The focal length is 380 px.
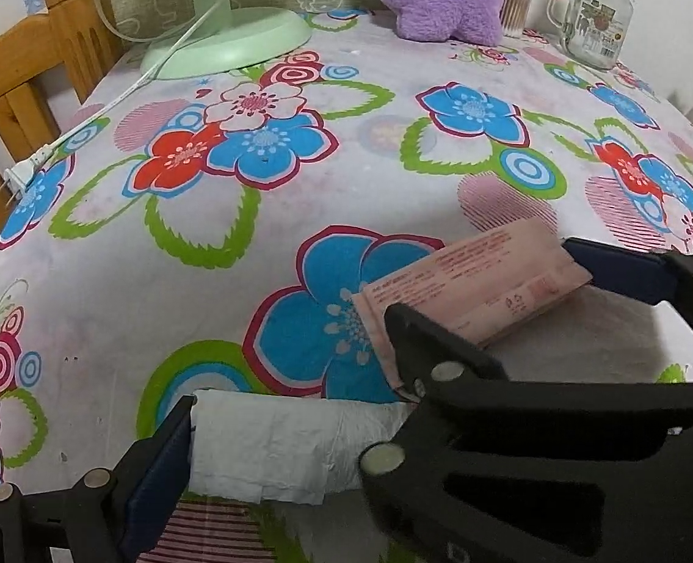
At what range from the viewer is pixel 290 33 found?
292 millimetres

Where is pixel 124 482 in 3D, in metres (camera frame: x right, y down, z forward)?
(-0.050, 0.044, 0.064)

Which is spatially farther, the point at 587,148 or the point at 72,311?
the point at 587,148

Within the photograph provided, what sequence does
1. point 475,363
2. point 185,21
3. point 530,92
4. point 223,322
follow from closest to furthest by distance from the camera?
point 475,363, point 223,322, point 530,92, point 185,21

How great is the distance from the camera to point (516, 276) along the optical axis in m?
0.132

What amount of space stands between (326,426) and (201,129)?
19.9cm

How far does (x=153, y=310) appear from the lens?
0.446 ft

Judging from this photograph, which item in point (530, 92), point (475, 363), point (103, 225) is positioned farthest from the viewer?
point (530, 92)

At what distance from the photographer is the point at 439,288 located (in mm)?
133

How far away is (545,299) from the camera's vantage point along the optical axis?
0.126 metres

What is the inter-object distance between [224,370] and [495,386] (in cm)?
9.1

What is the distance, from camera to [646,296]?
10.8 cm

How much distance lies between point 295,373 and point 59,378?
100 mm

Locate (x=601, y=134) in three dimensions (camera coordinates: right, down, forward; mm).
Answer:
(201, -119, 232)

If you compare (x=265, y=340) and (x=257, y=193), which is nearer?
(x=265, y=340)

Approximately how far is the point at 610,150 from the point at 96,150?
371mm

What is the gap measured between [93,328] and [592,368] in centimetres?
20.4

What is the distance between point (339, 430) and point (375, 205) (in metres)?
0.109

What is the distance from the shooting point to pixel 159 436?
0.270 ft

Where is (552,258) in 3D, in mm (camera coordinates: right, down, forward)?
(83, -10, 135)

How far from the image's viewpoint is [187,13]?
349mm

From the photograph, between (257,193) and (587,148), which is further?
(587,148)

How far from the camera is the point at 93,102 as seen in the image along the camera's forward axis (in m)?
0.258
